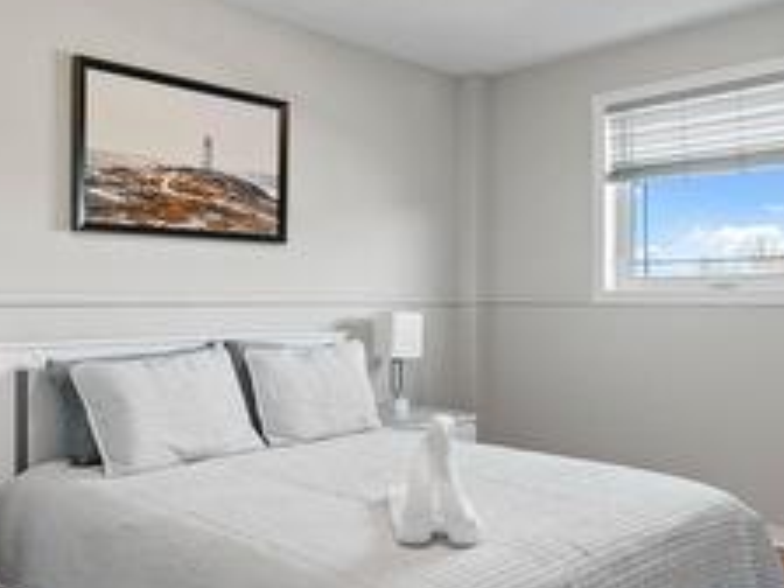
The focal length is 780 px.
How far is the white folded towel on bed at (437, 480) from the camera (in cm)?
191.4
